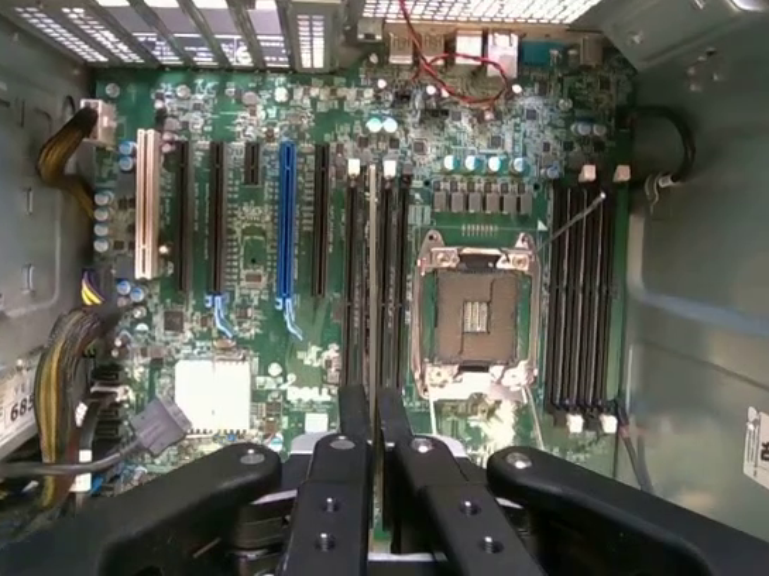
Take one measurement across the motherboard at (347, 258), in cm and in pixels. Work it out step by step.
Physical span ≈ 32.0 cm
Edges: (93, 259), (624, 258)
Apparent span = √((624 − 93)² + (259 − 258)²) = 531 px
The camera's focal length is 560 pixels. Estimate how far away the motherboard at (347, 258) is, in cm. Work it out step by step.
Depth = focal length × physical span ÷ apparent span = 560 × 32.0 ÷ 531 = 33.7 cm
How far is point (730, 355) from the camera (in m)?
0.26
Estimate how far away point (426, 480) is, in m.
0.09
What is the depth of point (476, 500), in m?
0.09
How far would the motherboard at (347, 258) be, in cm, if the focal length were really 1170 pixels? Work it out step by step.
Depth = focal length × physical span ÷ apparent span = 1170 × 32.0 ÷ 531 = 70.5 cm
